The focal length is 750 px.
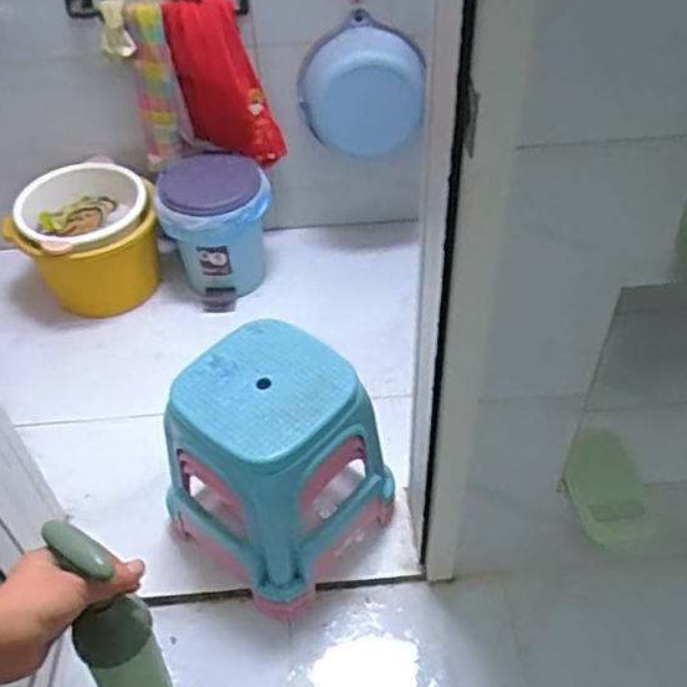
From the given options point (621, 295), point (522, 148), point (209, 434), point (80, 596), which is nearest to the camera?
point (80, 596)

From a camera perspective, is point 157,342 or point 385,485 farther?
point 157,342

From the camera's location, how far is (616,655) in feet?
4.293

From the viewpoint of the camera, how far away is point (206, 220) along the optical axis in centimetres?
162.2

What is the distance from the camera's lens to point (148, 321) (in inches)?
70.10

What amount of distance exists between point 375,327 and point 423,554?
1.808 feet

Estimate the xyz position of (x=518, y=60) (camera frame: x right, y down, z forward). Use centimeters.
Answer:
(15.6, -25.2, 66.1)

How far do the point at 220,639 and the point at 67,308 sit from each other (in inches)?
33.25

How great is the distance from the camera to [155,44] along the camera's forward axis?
1.558 m

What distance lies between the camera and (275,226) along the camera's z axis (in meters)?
1.988

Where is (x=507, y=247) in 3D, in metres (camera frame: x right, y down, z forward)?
(0.187, -0.109, 0.847)

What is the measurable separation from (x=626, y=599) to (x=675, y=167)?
2.906 ft

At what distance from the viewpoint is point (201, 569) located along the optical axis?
54.21 inches

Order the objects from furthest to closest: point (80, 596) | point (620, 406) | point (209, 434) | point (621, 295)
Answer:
point (620, 406)
point (209, 434)
point (621, 295)
point (80, 596)

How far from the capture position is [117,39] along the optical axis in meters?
1.499

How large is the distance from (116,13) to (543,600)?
1438 mm

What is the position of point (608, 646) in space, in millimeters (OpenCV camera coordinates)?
(467, 535, 1315)

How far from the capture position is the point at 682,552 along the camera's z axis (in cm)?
137.6

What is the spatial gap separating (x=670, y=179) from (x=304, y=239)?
4.358 ft

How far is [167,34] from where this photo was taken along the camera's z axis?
1535 millimetres

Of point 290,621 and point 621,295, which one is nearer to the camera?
point 621,295

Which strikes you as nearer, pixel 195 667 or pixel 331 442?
pixel 331 442

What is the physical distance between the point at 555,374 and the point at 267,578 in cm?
60.8
